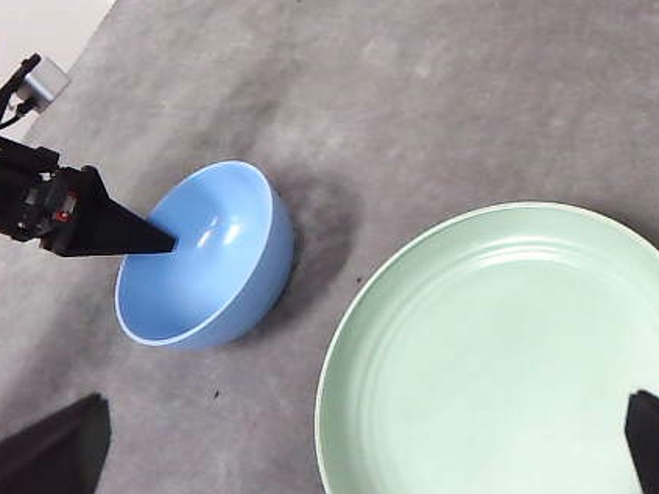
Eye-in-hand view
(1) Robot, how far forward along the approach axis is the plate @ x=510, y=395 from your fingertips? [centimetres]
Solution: 19.6 centimetres
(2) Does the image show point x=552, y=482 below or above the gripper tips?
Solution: below
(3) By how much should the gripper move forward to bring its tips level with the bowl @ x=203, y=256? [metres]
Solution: 0.369 metres
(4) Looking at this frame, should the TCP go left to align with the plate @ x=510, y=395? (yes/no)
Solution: no
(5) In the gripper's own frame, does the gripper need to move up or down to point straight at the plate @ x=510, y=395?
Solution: down
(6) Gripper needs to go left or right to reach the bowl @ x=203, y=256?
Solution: left
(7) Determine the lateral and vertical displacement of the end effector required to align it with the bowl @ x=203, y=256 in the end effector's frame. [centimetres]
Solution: left: 12.0 centimetres, then down: 12.0 centimetres
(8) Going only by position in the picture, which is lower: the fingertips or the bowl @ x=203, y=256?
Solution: the fingertips
